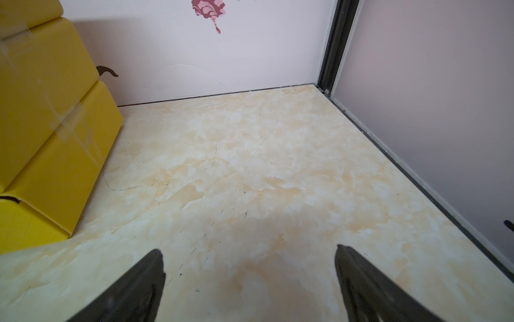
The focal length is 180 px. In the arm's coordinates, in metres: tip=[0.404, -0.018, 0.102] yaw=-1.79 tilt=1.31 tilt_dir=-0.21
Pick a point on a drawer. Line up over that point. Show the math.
Drawer: at (50, 125)
Going straight down, the gripper lands at: (254, 303)
Gap right in the image ~ -0.205 m
Gap up in the image ~ 0.113 m
Image right, in the arm's axes = (cos(yaw), sin(yaw)) = (cos(-1.79), sin(-1.79)) = (-0.217, -0.976)
Image up, in the arm's axes = (-sin(yaw), cos(yaw)) = (0.976, -0.217)
Move = gap right * image right + gap up * image up = -0.205 * (-0.217, -0.976) + 0.113 * (0.976, -0.217) = (0.155, 0.176) m
Goal = tip + move = (0.404, -0.018) + (0.155, 0.176) = (0.559, 0.158) m
Distance to move = sqrt(0.155**2 + 0.176**2) = 0.235 m
Lined up before moving (within 0.02 m)? 0.235 >= 0.02, so no
